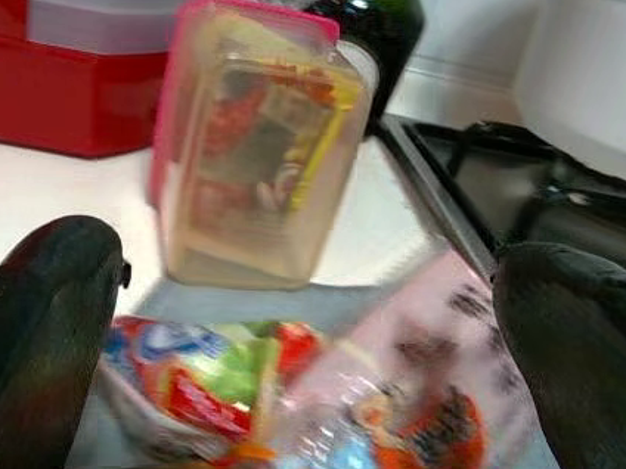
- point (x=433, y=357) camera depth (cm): 15.8
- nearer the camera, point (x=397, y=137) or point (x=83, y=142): point (x=83, y=142)
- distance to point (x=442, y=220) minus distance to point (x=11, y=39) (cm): 6.2
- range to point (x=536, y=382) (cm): 9.6
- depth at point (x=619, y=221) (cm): 32.7
